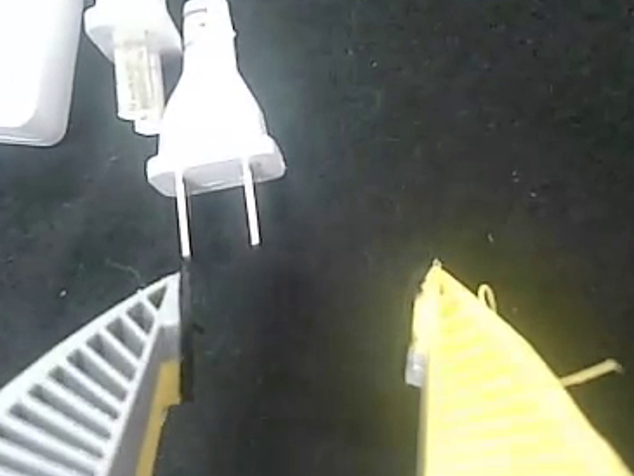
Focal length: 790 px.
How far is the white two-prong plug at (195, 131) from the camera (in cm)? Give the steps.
True size ≈ 2.0 cm
Edge pixels: (158, 145), (261, 109)
Apparent size = √((261 − 158)² + (145 − 109)²) = 109 px
Distance = focal length × true size ÷ apparent size = 790 × 2.0 ÷ 109 = 14.5 cm
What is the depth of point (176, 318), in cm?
11.4
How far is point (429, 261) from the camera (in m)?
0.15
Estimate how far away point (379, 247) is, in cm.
14.8
